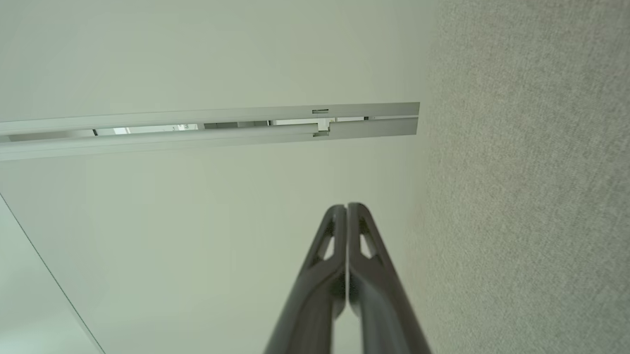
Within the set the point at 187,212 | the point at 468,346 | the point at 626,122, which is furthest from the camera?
the point at 187,212

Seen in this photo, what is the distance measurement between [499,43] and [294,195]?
68.4 centimetres

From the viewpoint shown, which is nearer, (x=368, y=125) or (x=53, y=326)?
(x=368, y=125)

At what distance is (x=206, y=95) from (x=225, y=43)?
117 mm

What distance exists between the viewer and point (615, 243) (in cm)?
14.2

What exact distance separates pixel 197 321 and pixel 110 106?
704mm

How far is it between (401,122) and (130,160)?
0.627m

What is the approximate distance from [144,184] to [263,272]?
15.60 inches

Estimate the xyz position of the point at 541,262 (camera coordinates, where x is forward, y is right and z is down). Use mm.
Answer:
(190, 129, 49)

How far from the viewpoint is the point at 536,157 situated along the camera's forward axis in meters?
0.191

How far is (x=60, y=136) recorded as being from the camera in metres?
0.793

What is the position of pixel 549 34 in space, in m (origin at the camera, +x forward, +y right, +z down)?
(0.177, 0.124, -0.076)

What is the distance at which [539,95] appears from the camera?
0.614ft

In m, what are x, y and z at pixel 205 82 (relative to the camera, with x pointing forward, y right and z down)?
(0.736, -0.228, -0.195)

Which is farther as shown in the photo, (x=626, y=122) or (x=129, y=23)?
(x=129, y=23)

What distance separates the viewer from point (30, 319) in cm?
107.4

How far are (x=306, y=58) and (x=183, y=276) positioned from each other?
2.312ft

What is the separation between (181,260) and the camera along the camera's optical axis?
3.206 feet

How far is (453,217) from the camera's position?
1.012 ft

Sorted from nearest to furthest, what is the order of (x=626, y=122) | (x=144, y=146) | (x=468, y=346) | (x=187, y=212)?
(x=626, y=122)
(x=468, y=346)
(x=144, y=146)
(x=187, y=212)

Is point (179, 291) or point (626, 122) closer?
point (626, 122)

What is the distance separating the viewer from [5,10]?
2.179ft

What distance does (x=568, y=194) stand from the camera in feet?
0.552
